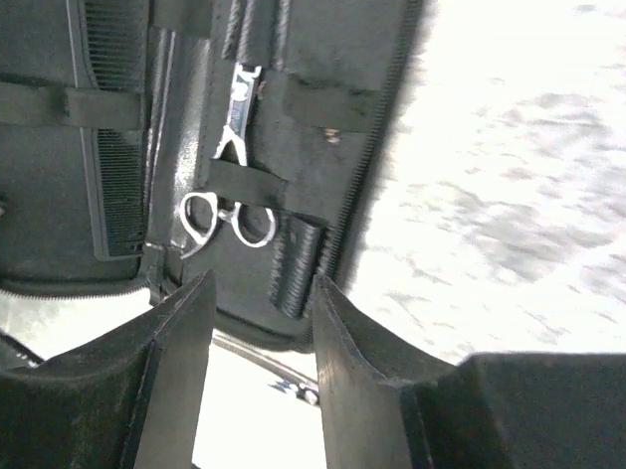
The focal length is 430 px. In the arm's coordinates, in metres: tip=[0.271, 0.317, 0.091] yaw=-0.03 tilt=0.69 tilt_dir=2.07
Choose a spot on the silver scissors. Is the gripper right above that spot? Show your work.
Silver scissors: pixel (245, 77)
Going straight down, the gripper lands at: (328, 224)
Offset right in the picture ≈ -0.044 m
Offset up in the picture ≈ 0.072 m
Picture right, in the arm's axes = (cos(yaw), sin(yaw)) = (cos(-0.03), sin(-0.03)) = (1.000, -0.030)
Picture up, in the arm's axes = (-sin(yaw), cos(yaw)) = (0.030, 1.000)
Move = offset right × picture right + offset up × picture up = -0.044 × (1.000, -0.030) + 0.072 × (0.030, 1.000) = (-0.042, 0.073) m
Goal = tip + move = (0.271, 0.317) + (-0.042, 0.073) = (0.229, 0.390) m
Length of the move = √((-0.042)² + 0.073²) = 0.084 m
Lined up (within 0.02 m)? 0.084 ≥ 0.02, so no
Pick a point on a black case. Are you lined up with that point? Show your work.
Black case: pixel (82, 76)
Going straight down, the gripper lands at: (328, 224)
Offset right in the picture ≈ -0.111 m
Offset up in the picture ≈ 0.072 m
Picture right, in the arm's axes = (cos(yaw), sin(yaw)) = (cos(-0.03), sin(-0.03)) = (1.000, -0.030)
Picture up, in the arm's axes = (-sin(yaw), cos(yaw)) = (0.030, 1.000)
Move = offset right × picture right + offset up × picture up = -0.111 × (1.000, -0.030) + 0.072 × (0.030, 1.000) = (-0.109, 0.075) m
Goal = tip + move = (0.271, 0.317) + (-0.109, 0.075) = (0.162, 0.392) m
Length of the move = √((-0.109)² + 0.075²) = 0.132 m
Lined up (within 0.02 m)? 0.132 ≥ 0.02, so no
